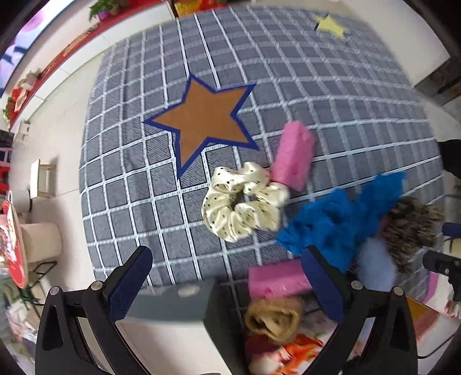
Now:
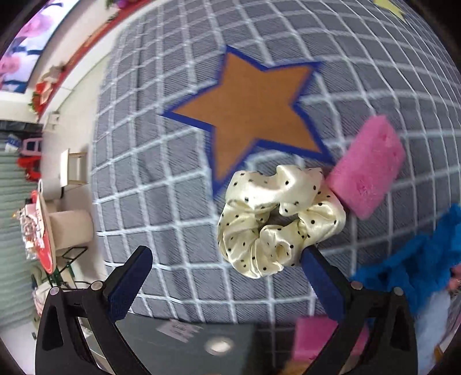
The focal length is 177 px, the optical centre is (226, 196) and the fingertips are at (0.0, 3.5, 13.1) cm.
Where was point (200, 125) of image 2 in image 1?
[170, 130]
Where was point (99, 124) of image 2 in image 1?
[90, 128]
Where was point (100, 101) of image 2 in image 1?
[91, 109]
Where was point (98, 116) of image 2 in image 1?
[89, 122]
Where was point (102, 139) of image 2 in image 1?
[93, 139]
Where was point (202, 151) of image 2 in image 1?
[171, 146]
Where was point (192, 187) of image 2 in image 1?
[164, 171]
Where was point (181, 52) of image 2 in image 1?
[159, 76]
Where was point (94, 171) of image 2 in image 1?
[84, 165]
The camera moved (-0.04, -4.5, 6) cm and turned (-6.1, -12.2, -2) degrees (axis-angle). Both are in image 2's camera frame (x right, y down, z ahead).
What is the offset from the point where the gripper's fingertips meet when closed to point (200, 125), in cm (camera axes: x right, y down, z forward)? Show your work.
Same point in image 1: (170, 130)
Lens distortion: too large to triangulate
Depth by eye ≈ 13.8 cm
Right of the camera ≈ -2.1 cm
Down from the camera ≈ -5.9 cm
Offset = (right, down, depth) − fingertips = (-2.1, -5.9, 13.8) − (0.0, 3.5, 13.1) = (-2.1, -9.4, 0.7) cm
Between the fingers? no
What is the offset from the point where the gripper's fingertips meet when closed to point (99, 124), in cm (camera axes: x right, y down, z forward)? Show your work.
Same point in image 1: (90, 128)
Lens distortion: too large to triangulate
Depth by eye ≈ 17.1 cm
Right of the camera ≈ -16.4 cm
Down from the camera ≈ -9.3 cm
Offset = (right, down, depth) − fingertips = (-16.4, -9.3, 17.1) − (0.0, 3.5, 13.1) = (-16.4, -12.8, 4.0) cm
Between the fingers? no
